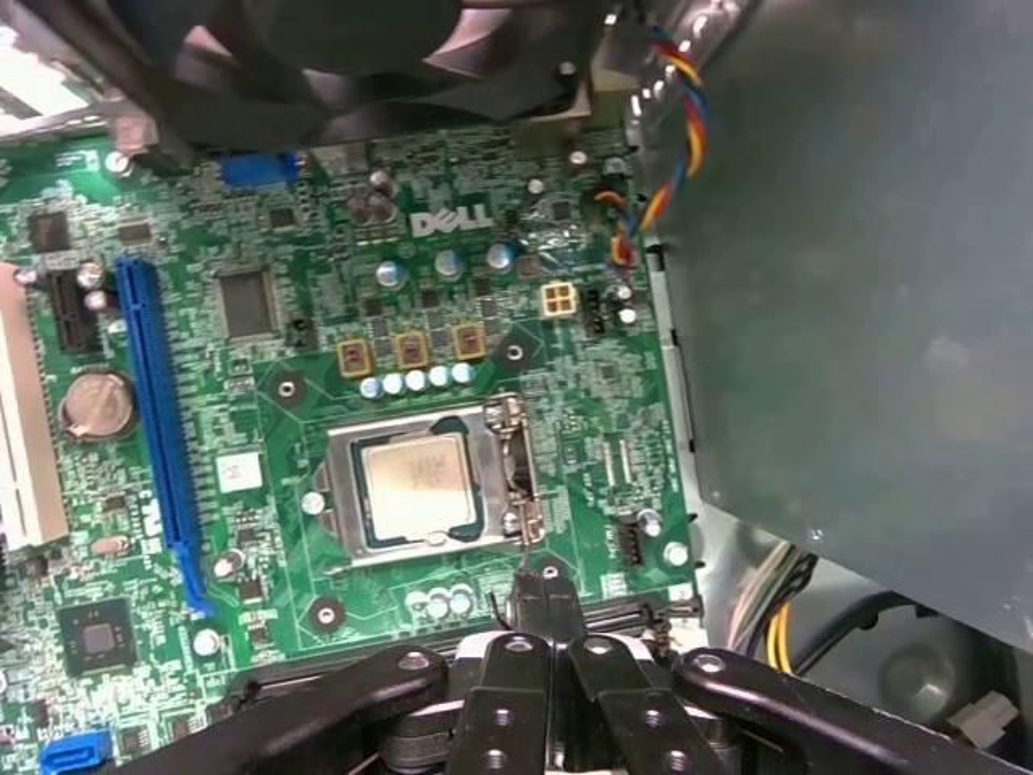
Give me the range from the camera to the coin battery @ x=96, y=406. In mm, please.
197
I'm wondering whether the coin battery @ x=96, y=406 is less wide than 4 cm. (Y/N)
Y
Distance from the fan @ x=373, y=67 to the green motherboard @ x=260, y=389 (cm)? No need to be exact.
12
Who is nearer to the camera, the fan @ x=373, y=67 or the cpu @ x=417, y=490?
fan
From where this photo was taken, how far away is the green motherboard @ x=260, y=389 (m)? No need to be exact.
0.21
